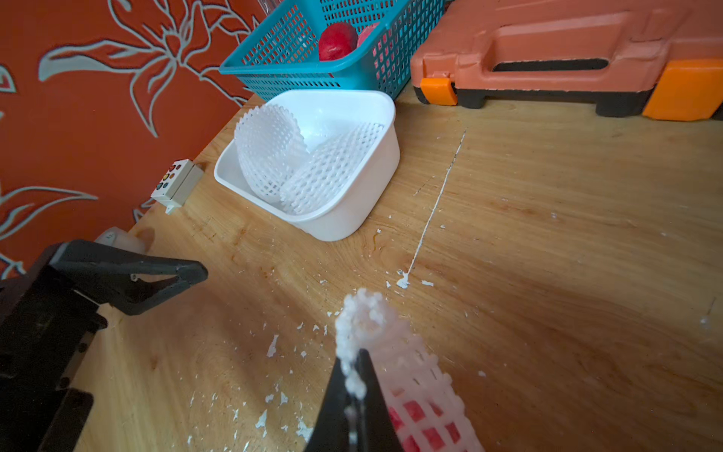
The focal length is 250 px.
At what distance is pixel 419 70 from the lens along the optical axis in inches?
11.51

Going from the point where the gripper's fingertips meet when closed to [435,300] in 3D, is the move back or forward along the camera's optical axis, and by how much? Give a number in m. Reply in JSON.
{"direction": "forward", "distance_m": 0.111}

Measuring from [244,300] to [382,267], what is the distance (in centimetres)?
16.9

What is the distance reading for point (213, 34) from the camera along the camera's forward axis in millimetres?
573

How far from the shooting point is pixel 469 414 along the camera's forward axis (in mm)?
163

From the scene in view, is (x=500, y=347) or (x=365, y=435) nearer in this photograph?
(x=365, y=435)

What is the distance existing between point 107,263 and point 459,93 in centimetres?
33.7

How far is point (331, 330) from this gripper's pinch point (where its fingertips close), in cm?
14.3

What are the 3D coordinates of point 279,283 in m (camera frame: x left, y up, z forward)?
(0.083, -0.066, 0.284)

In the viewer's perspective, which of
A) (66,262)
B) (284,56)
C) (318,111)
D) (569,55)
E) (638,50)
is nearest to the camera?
(66,262)

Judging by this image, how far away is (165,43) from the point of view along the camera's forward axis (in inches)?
20.46

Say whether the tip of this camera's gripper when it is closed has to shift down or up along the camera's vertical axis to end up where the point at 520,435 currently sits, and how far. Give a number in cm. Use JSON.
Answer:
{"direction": "down", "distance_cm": 6.7}

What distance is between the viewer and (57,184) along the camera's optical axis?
0.471m

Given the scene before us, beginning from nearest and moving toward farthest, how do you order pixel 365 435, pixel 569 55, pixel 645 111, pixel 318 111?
pixel 365 435
pixel 645 111
pixel 569 55
pixel 318 111

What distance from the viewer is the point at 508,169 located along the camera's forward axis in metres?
0.238

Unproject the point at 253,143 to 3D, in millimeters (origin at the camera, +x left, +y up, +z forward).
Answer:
(98, 70, 249)

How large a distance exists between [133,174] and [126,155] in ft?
0.127

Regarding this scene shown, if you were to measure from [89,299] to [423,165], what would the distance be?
0.294 meters

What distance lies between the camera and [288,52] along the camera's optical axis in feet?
1.739

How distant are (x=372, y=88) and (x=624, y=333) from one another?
0.969 ft

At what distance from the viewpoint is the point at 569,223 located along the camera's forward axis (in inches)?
7.64

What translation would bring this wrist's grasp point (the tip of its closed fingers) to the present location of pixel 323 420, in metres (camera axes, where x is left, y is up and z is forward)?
(0.008, 0.003, -0.031)

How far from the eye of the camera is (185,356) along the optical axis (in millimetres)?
288

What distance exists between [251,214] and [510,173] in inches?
12.97

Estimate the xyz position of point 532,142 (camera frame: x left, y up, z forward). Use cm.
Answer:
(-17.1, 7.0, 24.2)

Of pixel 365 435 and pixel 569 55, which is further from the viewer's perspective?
pixel 569 55

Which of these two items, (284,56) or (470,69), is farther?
(284,56)
